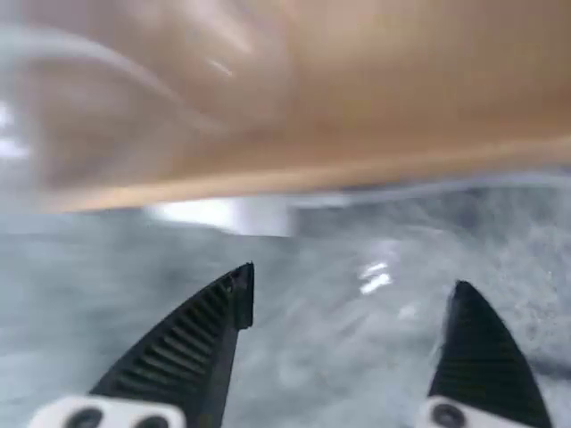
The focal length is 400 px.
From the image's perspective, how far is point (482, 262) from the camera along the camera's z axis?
13.1cm

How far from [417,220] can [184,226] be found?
0.08 metres

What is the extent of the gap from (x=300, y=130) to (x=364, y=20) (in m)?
0.04

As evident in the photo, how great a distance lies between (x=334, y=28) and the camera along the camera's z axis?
0.392 feet

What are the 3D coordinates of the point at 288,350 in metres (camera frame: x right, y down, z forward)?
(-0.002, 0.050, 0.148)

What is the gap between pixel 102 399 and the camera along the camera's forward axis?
75 millimetres

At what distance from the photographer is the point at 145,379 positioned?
0.08m

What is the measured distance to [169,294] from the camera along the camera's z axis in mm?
149

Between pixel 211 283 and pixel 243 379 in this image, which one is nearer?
pixel 211 283

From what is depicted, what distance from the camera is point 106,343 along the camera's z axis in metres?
0.16

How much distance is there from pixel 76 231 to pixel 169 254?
0.04m

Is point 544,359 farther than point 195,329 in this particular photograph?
Yes

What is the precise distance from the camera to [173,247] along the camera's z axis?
144 mm

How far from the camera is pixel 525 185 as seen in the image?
0.12 metres

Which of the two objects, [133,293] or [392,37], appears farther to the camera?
[133,293]

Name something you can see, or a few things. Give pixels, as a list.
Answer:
- clear bottle wall (358, 242)

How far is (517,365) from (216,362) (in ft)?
0.22

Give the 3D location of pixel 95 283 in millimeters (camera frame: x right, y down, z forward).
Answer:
(-75, 26, 152)
